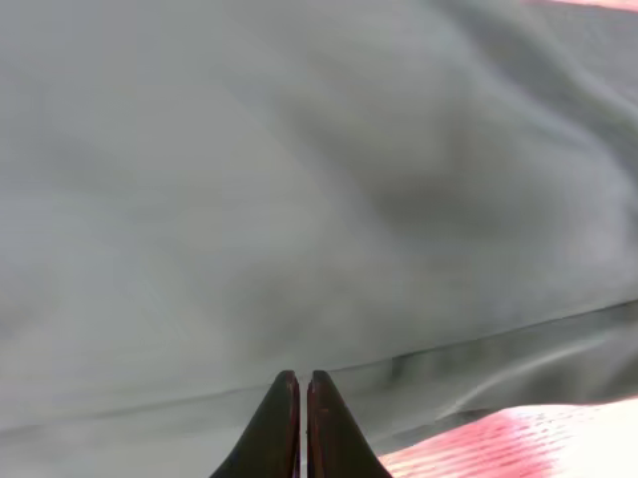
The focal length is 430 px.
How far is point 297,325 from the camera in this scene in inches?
7.98

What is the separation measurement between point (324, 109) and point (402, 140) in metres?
0.040

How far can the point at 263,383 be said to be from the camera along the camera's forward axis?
203 millimetres

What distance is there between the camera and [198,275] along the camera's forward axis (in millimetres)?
184

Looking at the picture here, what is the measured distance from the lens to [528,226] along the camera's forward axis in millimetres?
234

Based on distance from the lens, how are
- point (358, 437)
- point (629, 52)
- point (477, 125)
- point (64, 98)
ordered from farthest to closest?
point (629, 52), point (477, 125), point (64, 98), point (358, 437)

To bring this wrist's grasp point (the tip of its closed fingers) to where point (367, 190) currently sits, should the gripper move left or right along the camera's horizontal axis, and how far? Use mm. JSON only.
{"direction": "right", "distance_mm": 26}

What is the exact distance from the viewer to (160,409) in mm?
190

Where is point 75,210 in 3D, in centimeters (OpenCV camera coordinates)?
(-9.5, -1.1, 16.5)

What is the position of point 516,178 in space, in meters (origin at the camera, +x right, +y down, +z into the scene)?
(0.102, -0.031, 0.226)

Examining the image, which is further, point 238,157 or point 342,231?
point 342,231

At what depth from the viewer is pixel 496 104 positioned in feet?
0.702

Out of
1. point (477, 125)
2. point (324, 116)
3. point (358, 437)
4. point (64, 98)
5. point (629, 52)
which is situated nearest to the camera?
point (358, 437)

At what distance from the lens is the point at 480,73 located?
0.208 metres

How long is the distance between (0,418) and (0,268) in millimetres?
63

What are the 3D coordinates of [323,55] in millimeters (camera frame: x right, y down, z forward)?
(2, -78, 183)

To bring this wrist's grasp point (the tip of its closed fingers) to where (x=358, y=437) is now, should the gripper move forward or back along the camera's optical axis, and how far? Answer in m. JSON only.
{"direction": "back", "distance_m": 0.030}

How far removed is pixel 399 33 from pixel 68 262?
17.0cm

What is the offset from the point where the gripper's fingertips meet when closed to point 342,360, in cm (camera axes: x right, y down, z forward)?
(1.5, 2.6, 11.9)

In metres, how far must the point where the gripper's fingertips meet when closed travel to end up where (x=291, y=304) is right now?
0.105

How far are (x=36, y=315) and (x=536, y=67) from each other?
255 millimetres

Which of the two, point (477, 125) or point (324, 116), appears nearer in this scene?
point (324, 116)

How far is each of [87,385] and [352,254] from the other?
12.9 centimetres

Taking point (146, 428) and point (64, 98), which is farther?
point (146, 428)

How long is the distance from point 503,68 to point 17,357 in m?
0.251

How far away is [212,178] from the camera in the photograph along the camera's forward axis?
179 mm

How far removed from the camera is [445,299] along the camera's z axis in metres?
0.226
